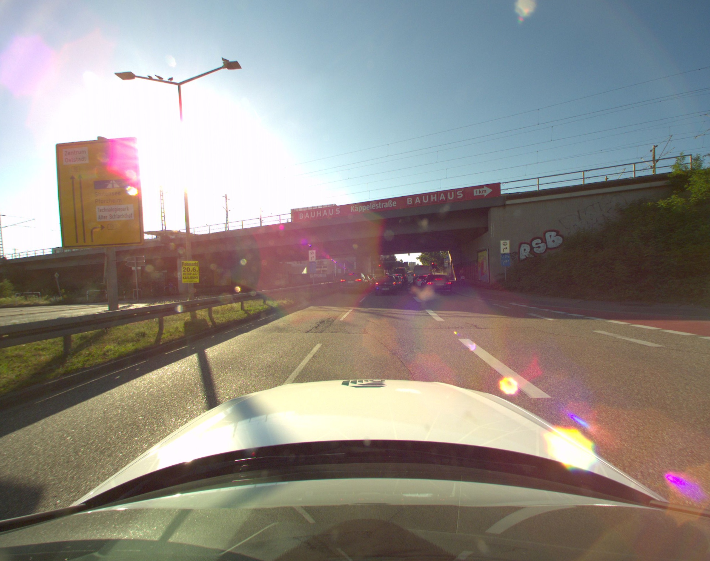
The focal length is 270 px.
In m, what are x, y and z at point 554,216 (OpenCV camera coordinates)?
(13.56, -4.32, 18.55)

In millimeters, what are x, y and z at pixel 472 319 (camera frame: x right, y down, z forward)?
(3636, 1305, 8618)

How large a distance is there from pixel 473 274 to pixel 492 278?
760 centimetres

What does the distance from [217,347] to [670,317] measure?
1204cm

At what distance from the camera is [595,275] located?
12.1 meters

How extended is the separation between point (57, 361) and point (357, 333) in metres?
5.55

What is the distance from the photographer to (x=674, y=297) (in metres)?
9.86

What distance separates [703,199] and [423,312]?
15737mm

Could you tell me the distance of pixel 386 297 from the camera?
55.3 feet

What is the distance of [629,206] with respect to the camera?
1696 centimetres

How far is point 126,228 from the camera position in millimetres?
7594

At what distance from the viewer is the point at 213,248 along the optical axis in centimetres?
3258

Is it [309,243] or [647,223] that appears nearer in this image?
[647,223]

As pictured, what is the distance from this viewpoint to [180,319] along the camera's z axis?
29.0 feet

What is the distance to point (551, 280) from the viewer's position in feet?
46.5

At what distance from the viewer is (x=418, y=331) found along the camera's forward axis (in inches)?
280

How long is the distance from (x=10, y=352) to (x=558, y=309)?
14759mm

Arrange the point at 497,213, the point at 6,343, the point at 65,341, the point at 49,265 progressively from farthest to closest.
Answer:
1. the point at 49,265
2. the point at 497,213
3. the point at 65,341
4. the point at 6,343

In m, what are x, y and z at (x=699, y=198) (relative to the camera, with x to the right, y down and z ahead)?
(16.93, -3.97, 13.24)

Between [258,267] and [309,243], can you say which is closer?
[309,243]

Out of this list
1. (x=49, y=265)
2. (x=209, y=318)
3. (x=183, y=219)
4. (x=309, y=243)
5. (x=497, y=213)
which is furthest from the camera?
(x=49, y=265)

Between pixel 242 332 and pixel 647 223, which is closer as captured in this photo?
pixel 242 332

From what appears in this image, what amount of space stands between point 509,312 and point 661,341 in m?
4.61
